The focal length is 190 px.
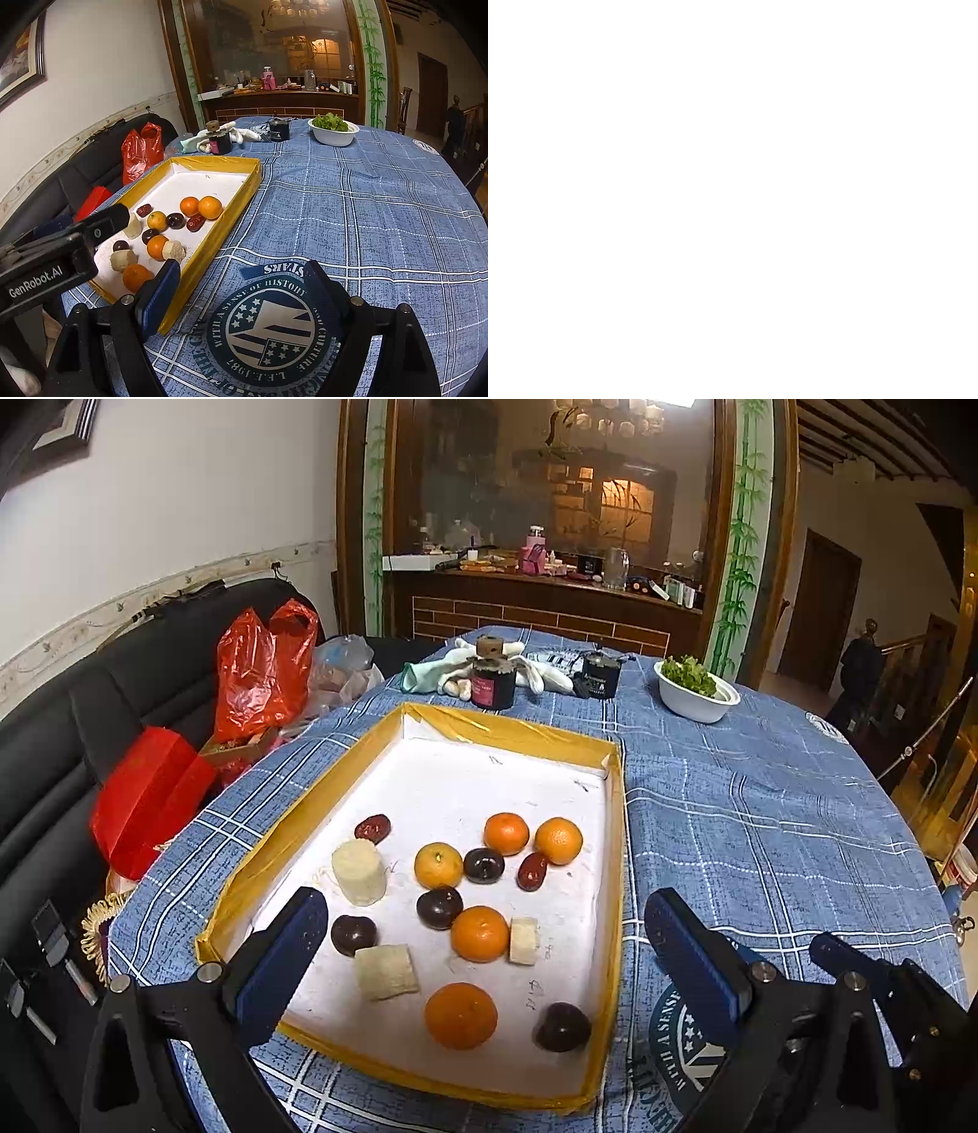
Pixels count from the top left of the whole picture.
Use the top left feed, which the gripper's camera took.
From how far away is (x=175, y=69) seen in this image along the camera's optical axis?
4.095 ft

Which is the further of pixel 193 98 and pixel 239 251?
pixel 193 98

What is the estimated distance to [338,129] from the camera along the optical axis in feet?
1.49

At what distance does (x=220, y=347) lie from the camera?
0.448 ft

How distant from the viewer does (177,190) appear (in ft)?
1.23

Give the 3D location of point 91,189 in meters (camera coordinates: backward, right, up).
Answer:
(-0.858, -0.906, 0.127)

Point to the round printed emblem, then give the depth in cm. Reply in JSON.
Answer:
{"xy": [268, 330], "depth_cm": 15.0}

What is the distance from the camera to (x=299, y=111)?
3.546 ft

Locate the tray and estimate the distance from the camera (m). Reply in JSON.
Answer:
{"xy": [241, 195], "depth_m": 0.272}

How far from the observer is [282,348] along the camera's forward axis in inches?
5.32

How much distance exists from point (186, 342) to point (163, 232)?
0.18m

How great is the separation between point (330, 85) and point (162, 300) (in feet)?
4.49

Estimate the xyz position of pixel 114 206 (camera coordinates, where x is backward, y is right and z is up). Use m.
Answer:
(-0.107, -0.086, 0.003)

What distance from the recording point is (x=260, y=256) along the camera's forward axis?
0.734 ft

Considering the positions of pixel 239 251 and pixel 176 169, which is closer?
pixel 239 251

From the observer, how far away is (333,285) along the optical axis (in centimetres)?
8.1

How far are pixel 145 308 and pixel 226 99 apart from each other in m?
1.48

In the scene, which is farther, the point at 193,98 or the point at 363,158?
the point at 193,98

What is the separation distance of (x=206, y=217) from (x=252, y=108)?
1.20 meters
